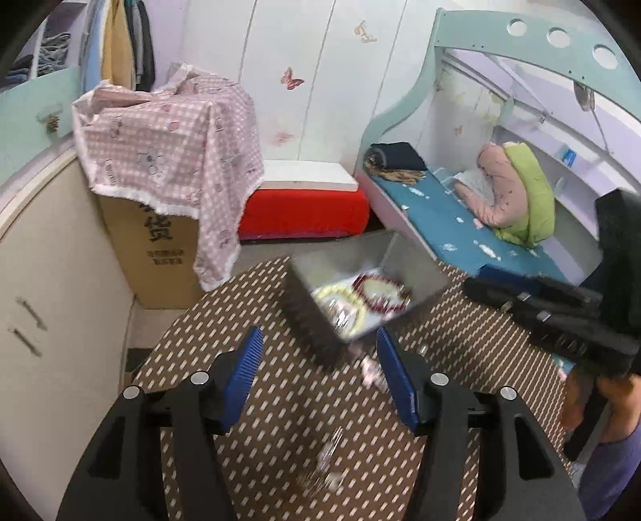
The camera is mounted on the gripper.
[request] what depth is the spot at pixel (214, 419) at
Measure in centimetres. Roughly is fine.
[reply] 6
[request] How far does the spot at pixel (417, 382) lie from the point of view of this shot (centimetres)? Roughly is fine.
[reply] 8
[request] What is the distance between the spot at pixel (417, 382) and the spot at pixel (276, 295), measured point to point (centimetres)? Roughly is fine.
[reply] 21
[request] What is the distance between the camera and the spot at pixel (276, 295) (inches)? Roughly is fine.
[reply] 11
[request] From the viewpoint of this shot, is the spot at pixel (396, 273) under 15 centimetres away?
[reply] no
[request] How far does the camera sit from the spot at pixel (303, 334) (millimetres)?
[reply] 233
